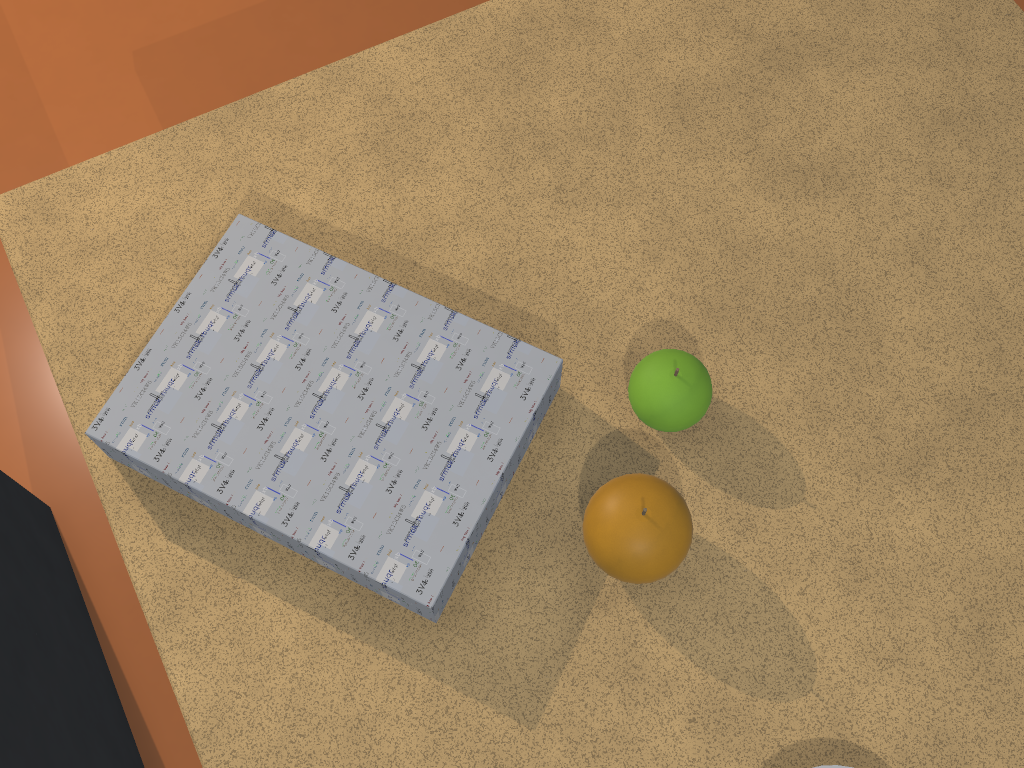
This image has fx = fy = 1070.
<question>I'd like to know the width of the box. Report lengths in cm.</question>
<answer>About 29.2 centimetres across.</answer>
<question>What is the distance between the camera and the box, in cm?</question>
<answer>Its depth is about 79.3 centimetres.</answer>
